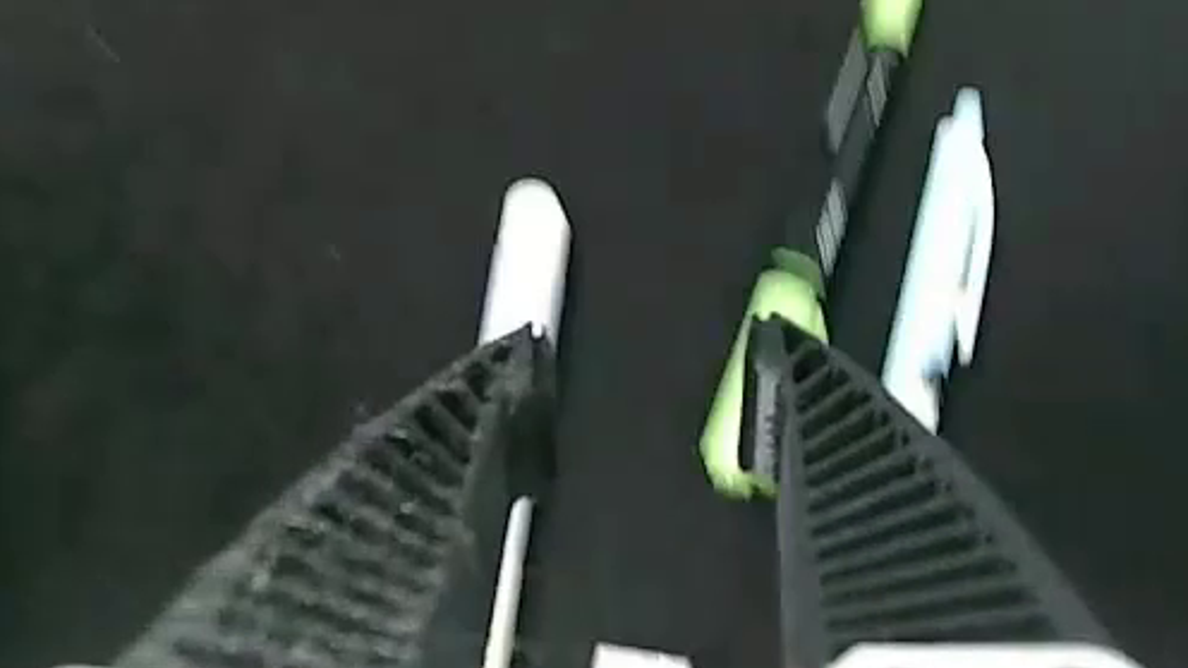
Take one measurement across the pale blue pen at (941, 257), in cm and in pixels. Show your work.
Real span ≈ 1.7 cm
Edges: (908, 250), (987, 267)
Span in the image = √((987 - 908)² + (267 - 250)²) = 81 px
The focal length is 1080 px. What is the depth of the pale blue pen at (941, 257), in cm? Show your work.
Depth = focal length · real span / span in the image = 1080 · 1.7 / 81 = 22.7 cm
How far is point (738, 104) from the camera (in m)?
0.25
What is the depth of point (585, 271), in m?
0.23
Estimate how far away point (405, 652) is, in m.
0.08
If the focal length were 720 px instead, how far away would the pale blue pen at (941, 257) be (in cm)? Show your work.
Depth = focal length · real span / span in the image = 720 · 1.7 / 81 = 15.1 cm
